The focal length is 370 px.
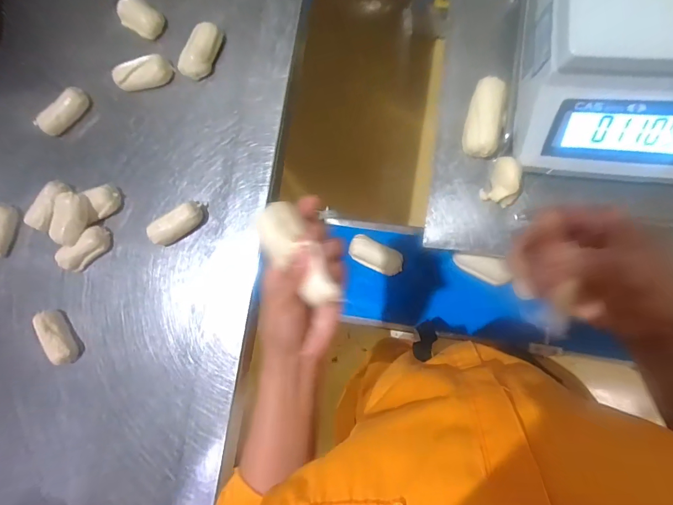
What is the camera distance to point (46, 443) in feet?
2.146

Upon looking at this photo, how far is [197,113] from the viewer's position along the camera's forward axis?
0.597 metres

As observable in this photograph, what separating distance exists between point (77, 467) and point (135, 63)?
689 mm

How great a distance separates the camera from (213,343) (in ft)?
1.893

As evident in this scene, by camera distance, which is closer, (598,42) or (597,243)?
(597,243)

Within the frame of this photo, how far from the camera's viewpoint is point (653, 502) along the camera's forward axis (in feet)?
0.532

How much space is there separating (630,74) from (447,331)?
0.412m

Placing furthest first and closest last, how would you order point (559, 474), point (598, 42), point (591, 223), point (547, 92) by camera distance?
point (598, 42)
point (547, 92)
point (591, 223)
point (559, 474)

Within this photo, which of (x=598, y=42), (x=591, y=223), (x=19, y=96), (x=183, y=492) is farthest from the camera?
(x=19, y=96)

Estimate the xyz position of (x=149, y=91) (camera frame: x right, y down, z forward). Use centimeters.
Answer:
(-30.5, -26.1, 60.0)

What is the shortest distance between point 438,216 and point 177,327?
1.400 ft

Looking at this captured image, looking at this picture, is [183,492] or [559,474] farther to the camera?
[183,492]

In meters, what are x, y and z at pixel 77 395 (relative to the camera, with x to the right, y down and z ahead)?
(-0.430, 0.238, 0.612)

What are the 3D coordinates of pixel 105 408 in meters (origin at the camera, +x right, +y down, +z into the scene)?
(-0.384, 0.259, 0.612)

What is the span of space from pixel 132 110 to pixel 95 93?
0.082m

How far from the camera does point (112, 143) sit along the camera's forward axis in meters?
0.617

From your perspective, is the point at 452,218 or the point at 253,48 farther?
the point at 253,48

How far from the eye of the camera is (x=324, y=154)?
139.6 cm

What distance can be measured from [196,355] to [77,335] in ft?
0.687

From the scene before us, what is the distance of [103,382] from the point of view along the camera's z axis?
0.605 m

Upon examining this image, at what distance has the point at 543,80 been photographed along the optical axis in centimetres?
34.7

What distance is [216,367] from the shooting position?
573mm

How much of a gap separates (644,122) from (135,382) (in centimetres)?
74.7
